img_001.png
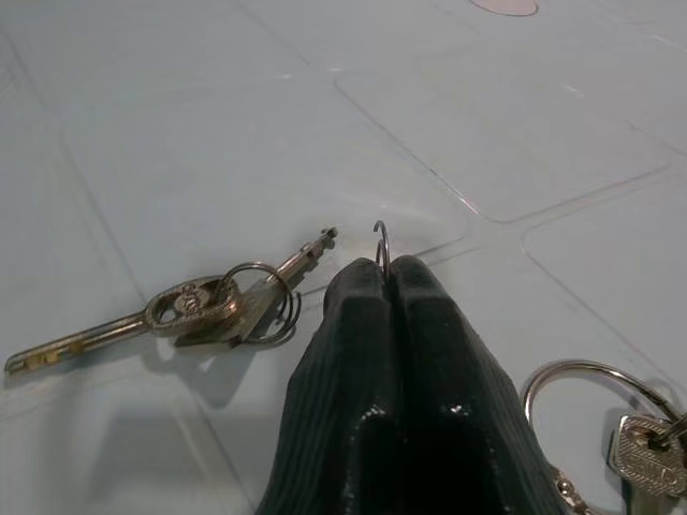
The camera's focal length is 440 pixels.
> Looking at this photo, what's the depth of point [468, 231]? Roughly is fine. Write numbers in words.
six inches
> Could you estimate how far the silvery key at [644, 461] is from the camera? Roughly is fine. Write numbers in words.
four inches
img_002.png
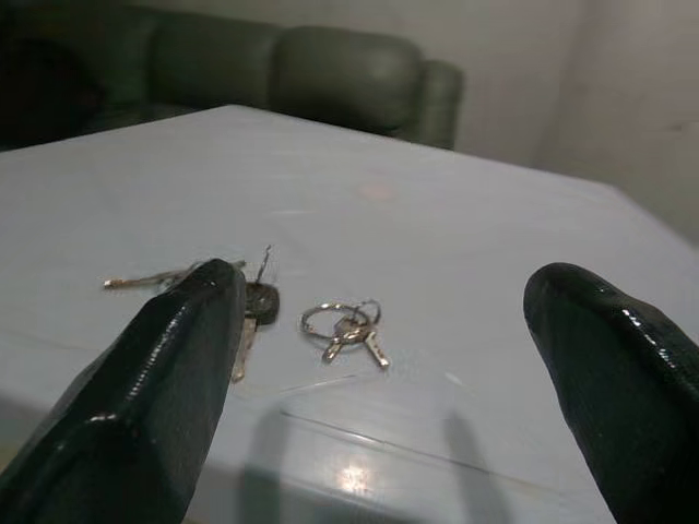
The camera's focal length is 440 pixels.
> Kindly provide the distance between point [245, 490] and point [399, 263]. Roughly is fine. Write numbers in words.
nine inches
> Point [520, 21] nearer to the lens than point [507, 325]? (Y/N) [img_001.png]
N
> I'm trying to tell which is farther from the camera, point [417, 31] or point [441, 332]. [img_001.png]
point [417, 31]
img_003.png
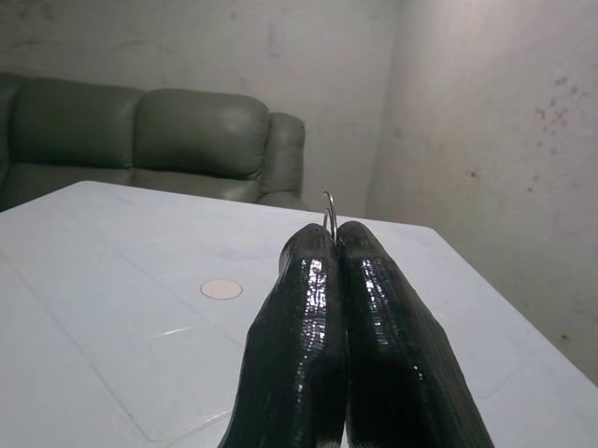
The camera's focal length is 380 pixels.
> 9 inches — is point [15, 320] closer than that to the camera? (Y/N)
N
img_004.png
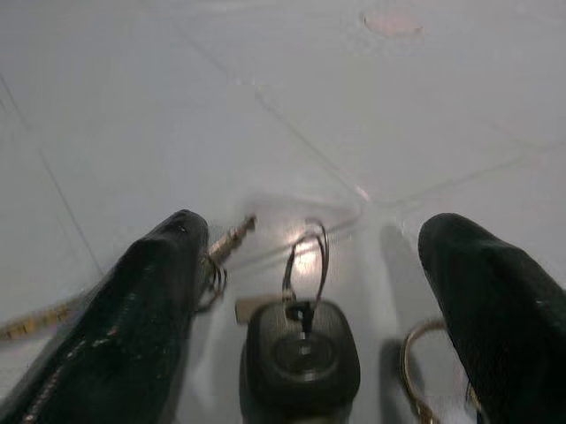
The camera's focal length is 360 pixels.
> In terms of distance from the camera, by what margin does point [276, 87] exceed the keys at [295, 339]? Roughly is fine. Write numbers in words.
four inches
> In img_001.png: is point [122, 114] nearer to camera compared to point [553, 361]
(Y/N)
N
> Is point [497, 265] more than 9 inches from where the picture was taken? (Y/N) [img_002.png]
Y
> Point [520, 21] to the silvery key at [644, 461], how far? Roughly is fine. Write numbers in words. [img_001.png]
ten inches
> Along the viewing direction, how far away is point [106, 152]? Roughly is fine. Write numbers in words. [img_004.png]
six inches
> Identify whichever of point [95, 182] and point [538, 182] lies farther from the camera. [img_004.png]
point [538, 182]
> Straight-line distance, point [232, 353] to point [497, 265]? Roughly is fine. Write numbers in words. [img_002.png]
thirteen inches
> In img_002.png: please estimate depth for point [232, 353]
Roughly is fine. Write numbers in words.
four inches
